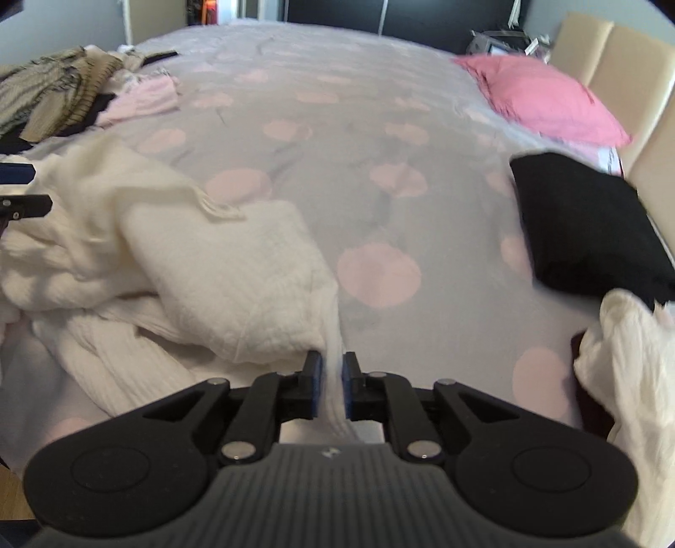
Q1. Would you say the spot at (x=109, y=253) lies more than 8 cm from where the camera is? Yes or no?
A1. Yes

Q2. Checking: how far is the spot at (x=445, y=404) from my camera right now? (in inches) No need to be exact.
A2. Approx. 3 in

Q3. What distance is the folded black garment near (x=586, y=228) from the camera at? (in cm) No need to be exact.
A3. Approx. 25 cm

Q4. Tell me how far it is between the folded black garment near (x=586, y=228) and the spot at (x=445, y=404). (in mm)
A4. Approx. 312 mm

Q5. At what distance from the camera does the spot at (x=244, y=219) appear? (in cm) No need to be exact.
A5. Approx. 18 cm

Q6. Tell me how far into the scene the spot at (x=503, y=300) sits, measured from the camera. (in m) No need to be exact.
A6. Approx. 0.27 m

